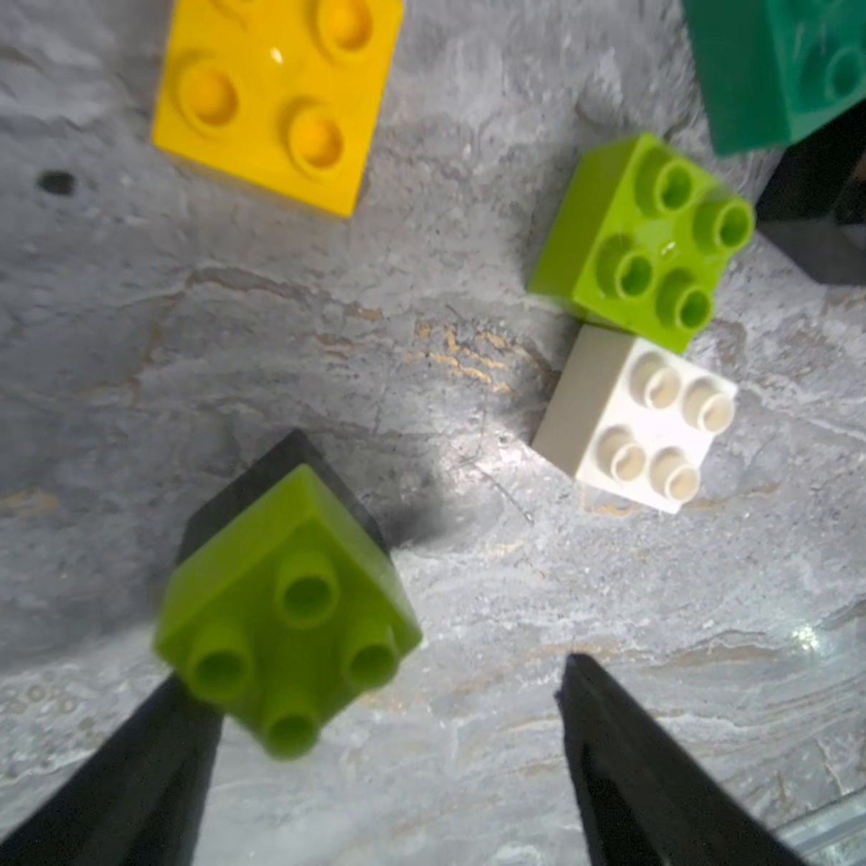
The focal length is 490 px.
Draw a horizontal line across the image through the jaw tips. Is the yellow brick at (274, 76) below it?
Nope
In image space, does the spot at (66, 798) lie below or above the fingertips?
Below
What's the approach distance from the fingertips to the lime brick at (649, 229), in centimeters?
Approximately 3.9 centimeters
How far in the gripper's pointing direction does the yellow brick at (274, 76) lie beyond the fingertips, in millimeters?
Approximately 24 millimeters
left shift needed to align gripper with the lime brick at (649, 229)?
Nope
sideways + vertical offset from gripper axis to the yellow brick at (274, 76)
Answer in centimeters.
1.8 centimeters to the left; 9.7 centimeters up
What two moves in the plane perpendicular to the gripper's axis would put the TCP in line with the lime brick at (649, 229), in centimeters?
5.1 centimeters to the right; 7.5 centimeters up
